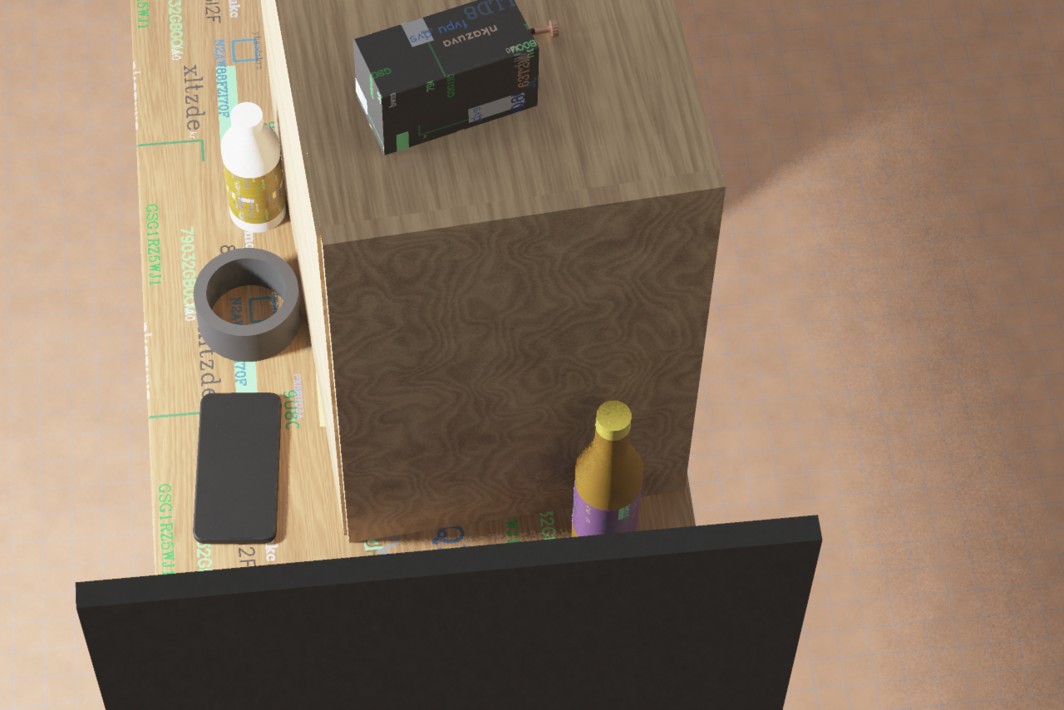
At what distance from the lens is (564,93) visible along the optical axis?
2159 mm

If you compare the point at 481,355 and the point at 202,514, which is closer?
the point at 481,355

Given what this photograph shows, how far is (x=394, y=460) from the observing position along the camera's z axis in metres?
2.386

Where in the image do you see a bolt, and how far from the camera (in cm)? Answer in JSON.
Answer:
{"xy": [547, 29], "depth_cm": 218.0}

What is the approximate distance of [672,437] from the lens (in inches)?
96.29

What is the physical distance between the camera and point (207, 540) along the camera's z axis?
98.19 inches

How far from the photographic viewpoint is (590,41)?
2187 millimetres

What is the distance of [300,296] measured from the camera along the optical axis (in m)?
2.642

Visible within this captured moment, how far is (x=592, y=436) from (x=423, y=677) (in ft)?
1.463

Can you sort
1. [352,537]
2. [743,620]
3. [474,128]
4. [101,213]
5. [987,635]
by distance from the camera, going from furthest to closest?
[101,213] > [987,635] > [352,537] > [474,128] > [743,620]

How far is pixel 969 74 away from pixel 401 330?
6.235 feet

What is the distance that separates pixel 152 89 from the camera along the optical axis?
109.05 inches

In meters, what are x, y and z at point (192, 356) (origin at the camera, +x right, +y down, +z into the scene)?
(-0.327, 0.001, 2.605)

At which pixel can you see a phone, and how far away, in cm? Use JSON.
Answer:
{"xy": [238, 468], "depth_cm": 253.2}

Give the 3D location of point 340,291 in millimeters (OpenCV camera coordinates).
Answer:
(-151, -50, 2139)

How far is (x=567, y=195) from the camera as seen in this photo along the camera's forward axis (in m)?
2.107

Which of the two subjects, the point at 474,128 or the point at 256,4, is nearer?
the point at 474,128

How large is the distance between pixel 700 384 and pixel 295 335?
43.93 inches

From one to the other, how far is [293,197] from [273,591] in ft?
2.308
